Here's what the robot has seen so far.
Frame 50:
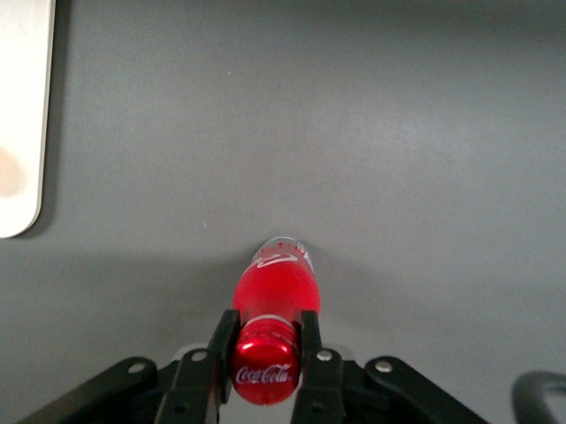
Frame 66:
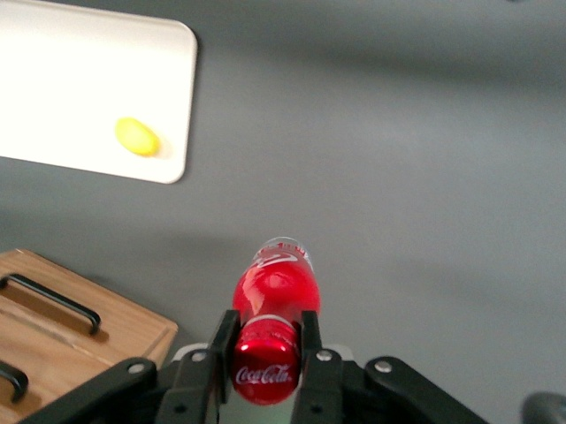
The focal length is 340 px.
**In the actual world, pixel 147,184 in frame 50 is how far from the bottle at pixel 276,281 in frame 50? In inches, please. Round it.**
Best guess: 8 inches.

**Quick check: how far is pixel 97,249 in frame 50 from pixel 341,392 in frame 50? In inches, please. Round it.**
approx 12 inches

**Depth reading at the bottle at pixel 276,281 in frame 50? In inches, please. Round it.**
Depth: 7 inches.

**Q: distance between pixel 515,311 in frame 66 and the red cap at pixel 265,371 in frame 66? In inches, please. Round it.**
Somewhere around 26 inches.

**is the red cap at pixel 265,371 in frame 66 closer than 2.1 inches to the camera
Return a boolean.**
False

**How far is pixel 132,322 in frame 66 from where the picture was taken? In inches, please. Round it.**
That's 23 inches.

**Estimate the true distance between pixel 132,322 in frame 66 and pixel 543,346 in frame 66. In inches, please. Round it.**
~30 inches

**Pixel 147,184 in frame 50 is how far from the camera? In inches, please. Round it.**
Roughly 13 inches from the viewpoint.

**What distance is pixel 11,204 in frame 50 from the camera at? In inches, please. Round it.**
I'd say 12 inches.

